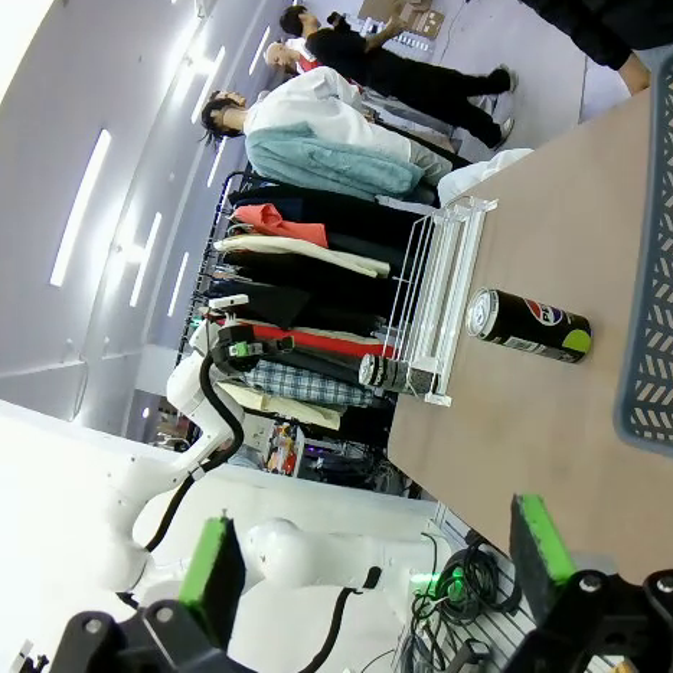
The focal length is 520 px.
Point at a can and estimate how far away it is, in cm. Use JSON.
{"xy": [503, 319], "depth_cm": 52.0}
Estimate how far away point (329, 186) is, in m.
1.66
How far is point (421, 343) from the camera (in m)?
1.06
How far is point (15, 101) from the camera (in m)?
1.98
